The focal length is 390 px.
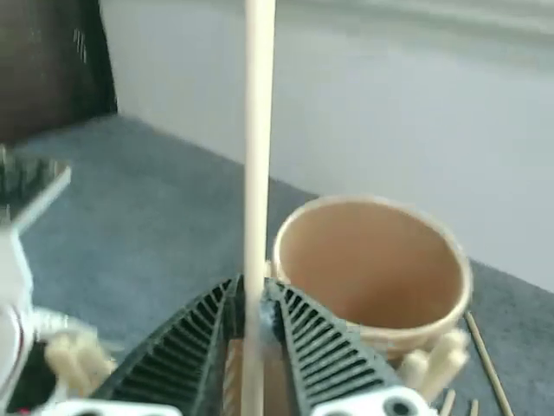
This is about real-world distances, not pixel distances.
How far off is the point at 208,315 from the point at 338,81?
0.399 m

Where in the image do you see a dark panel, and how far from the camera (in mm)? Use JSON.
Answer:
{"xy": [48, 70], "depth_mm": 585}

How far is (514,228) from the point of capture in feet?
1.339

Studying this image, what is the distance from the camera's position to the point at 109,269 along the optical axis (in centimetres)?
37.9

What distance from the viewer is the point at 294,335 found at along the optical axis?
0.324 feet

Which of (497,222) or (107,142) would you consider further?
(107,142)

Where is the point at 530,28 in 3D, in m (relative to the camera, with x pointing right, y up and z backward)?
(0.202, 0.150, -0.324)

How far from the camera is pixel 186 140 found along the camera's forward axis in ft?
2.082

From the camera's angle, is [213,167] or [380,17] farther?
[213,167]

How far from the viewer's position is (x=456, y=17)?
14.06 inches

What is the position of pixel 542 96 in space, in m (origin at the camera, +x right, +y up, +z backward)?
(0.227, 0.099, -0.348)

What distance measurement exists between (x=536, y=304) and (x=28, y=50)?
2.351 feet

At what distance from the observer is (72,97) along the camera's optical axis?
63.1 cm

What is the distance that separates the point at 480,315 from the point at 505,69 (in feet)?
0.753

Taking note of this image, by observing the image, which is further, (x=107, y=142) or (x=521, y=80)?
(x=107, y=142)

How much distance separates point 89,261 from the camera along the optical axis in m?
0.386

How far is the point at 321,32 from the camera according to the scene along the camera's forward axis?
44.0 cm

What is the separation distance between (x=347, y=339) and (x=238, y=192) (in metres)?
0.434
